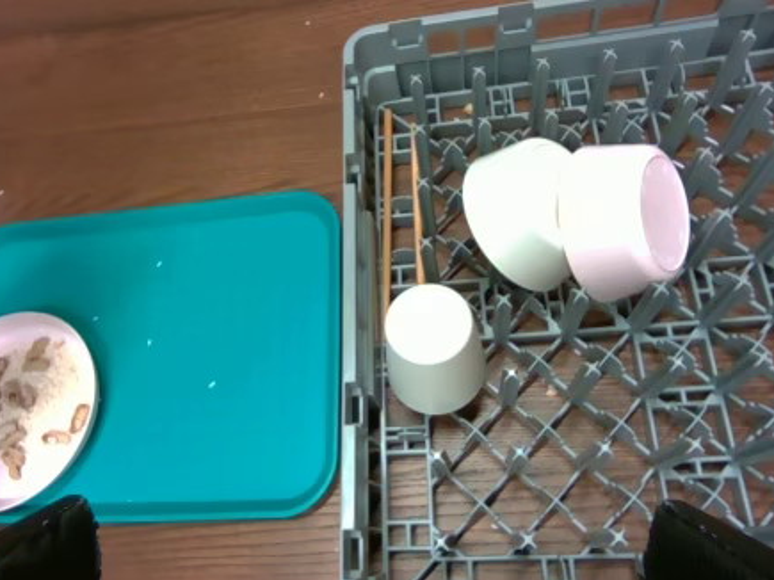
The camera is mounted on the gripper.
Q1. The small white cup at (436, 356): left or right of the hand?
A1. right

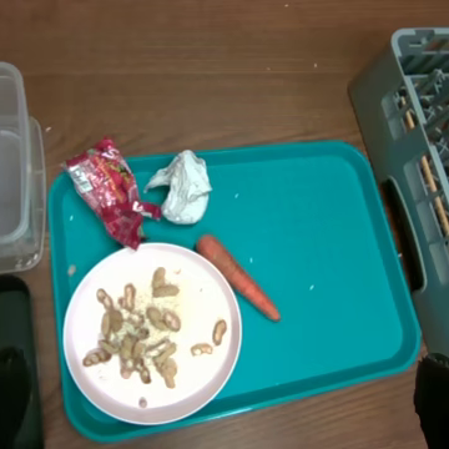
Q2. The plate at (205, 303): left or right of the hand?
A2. left

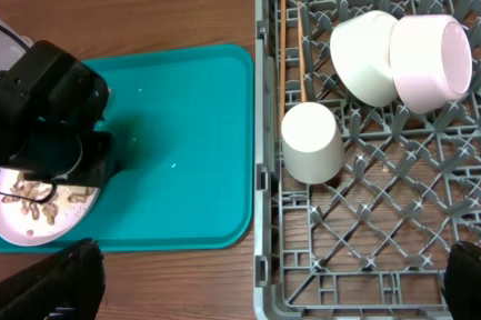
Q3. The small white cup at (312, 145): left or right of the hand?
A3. right

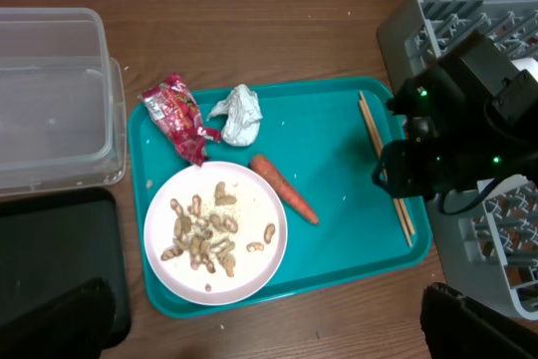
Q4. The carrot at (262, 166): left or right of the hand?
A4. left

